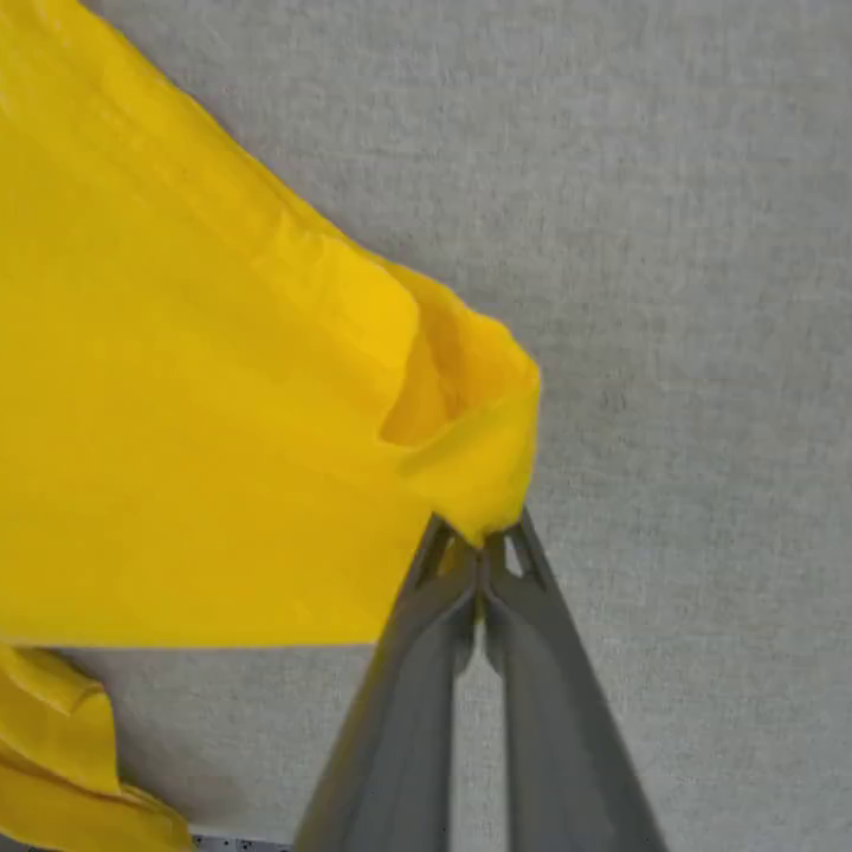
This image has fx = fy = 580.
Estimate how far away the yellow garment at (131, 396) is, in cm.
15.5
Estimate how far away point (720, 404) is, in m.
0.163
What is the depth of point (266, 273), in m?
0.149
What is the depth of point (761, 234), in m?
0.161
